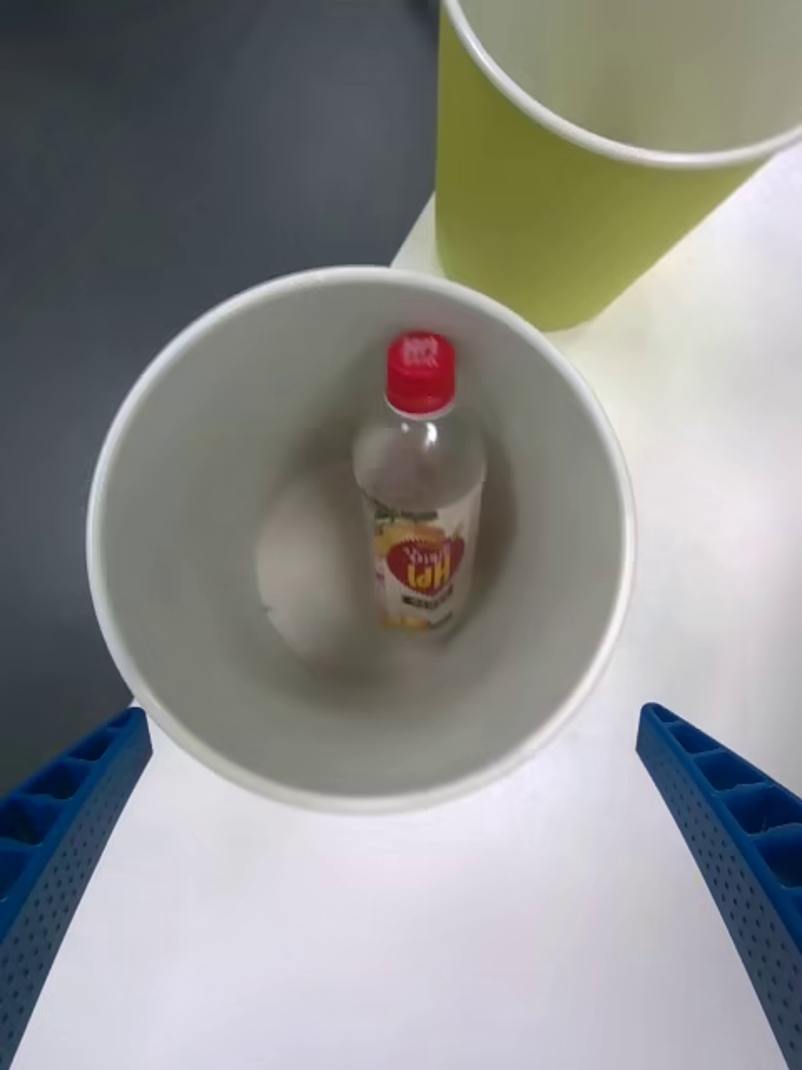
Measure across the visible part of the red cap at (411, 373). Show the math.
True size: about 2.8 cm
Endpoints: (388, 373), (453, 373)
Apparent size = 453 - 388 = 65 px
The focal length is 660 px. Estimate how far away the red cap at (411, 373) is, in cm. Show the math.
Distance = focal length * true size / apparent size = 660 * 2.8 / 65 = 28.4 cm
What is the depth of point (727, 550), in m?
0.496
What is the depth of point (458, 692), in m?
0.342
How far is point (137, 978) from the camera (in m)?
0.433
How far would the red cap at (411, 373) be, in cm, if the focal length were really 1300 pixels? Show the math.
Distance = focal length * true size / apparent size = 1300 * 2.8 / 65 = 56.0 cm
